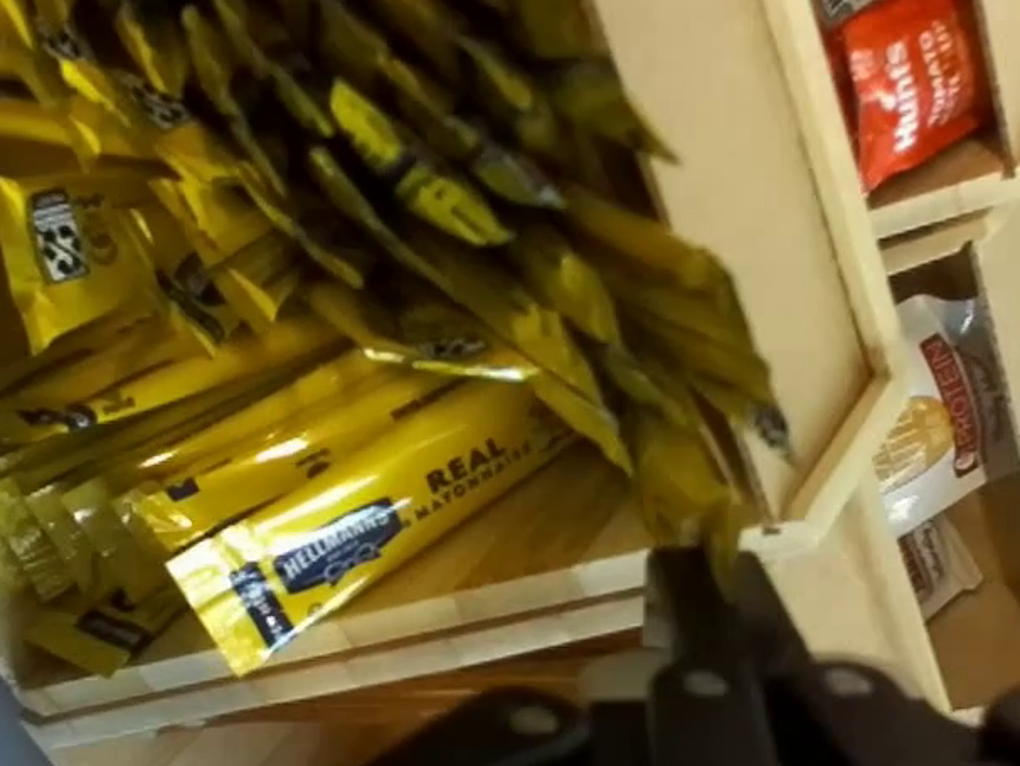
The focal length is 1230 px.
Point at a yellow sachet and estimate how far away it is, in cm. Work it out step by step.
Pixel: (298, 559)
Endpoints: (341, 466), (407, 560)
Apparent size = sqrt((407 - 341)^2 + (560 - 466)^2) = 115 px
Real size ≈ 2.2 cm
Distance = focal length * real size / apparent size = 1230 * 2.2 / 115 = 23.5 cm
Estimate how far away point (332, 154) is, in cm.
18.3
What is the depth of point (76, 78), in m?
0.189
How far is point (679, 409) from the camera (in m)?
0.176
